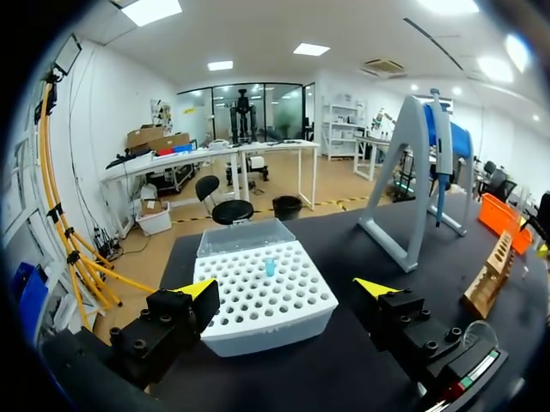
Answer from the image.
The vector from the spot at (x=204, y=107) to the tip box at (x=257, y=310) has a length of 19.5ft.
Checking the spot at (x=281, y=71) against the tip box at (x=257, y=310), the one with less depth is the tip box at (x=257, y=310).
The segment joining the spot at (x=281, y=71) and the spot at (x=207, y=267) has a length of 19.0ft.
